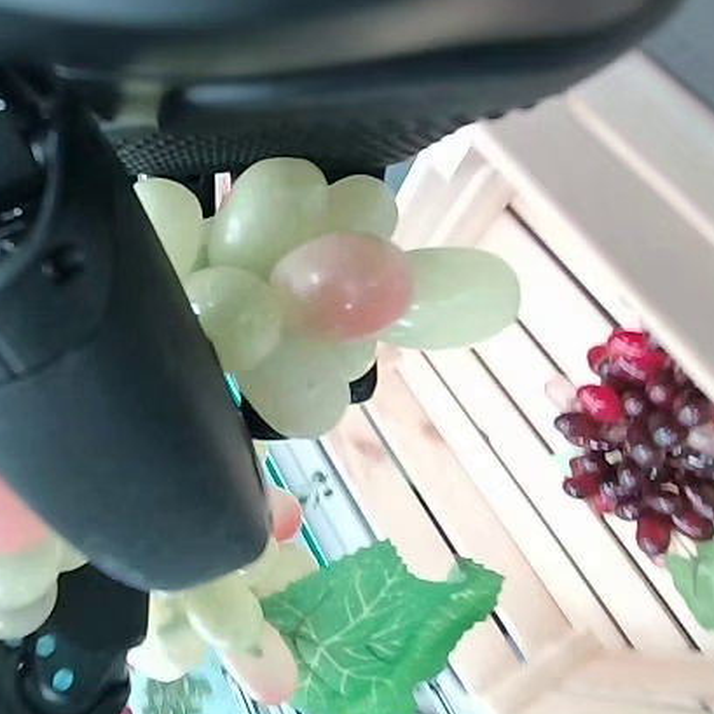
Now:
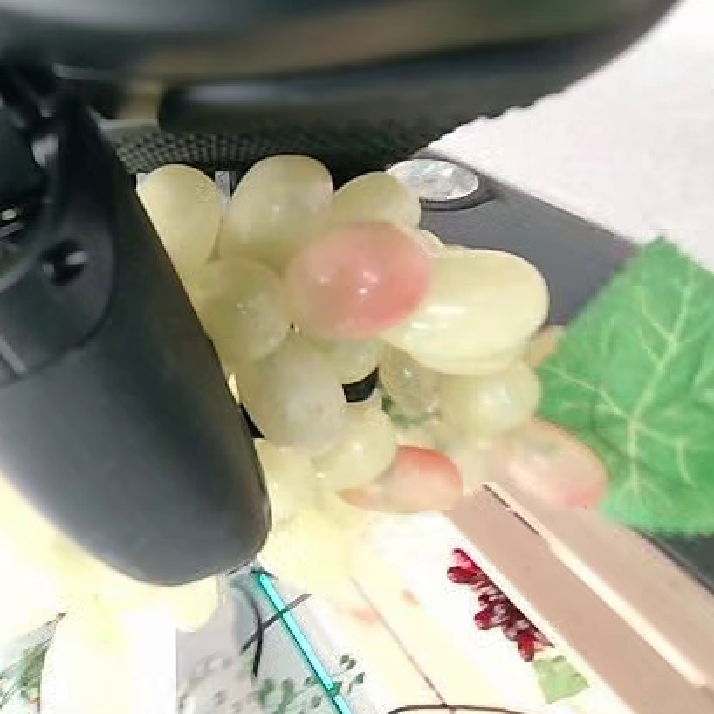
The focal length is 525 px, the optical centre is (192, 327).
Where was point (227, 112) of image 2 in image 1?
on the gripper
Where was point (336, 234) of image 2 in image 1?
moved
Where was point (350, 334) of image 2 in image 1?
moved
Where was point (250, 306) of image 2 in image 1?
moved
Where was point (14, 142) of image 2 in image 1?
on the gripper
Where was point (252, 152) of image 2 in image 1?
on the gripper
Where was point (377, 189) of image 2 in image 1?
moved
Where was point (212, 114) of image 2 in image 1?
on the gripper
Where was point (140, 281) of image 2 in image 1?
on the gripper
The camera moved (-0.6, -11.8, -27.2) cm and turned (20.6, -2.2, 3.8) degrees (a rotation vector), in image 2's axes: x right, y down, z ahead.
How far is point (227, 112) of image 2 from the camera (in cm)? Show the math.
Match in image 1: it moves with the camera, so can't triangulate
Depth by eye ≈ 6.7 cm
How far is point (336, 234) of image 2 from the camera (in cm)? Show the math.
Match in image 1: it moved, so can't triangulate
Depth by eye ≈ 9.5 cm
